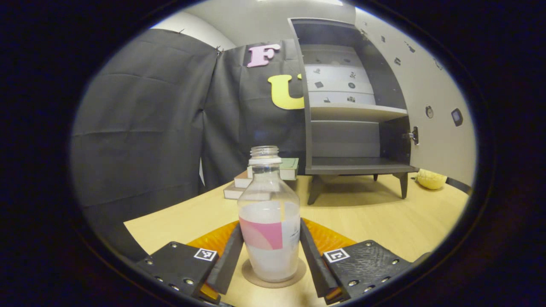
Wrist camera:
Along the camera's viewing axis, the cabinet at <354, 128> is 558 mm out.
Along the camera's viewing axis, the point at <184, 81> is 721 mm out.
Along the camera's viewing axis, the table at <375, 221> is 240 mm out.
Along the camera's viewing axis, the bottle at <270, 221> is 99 mm out.
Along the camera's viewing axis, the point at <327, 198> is 450 mm out.
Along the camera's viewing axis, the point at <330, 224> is 288 mm out.
